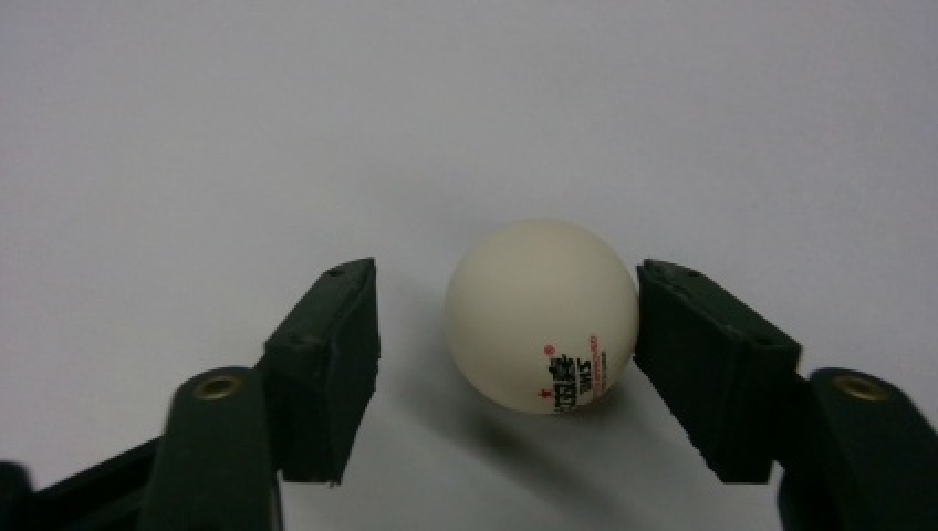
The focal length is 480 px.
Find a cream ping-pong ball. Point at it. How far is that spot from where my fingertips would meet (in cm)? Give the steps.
Where the fingertips would meet: pixel (506, 293), depth ≈ 11.2 cm
Cream ping-pong ball: pixel (543, 299), depth ≈ 8.6 cm
Ahead = object depth − fingertip depth = 8.6 − 11.2 = -2.6 cm
Right of the fingertips ≈ 0.4 cm
Down from the fingertips ≈ 0.0 cm
Distance = √(ahead² + right² + down²) = √((-2.6)² + 0.4² + 0.0²) = 2.6 cm
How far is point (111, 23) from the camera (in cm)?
17.9
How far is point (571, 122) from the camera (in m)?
0.153
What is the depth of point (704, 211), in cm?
13.7
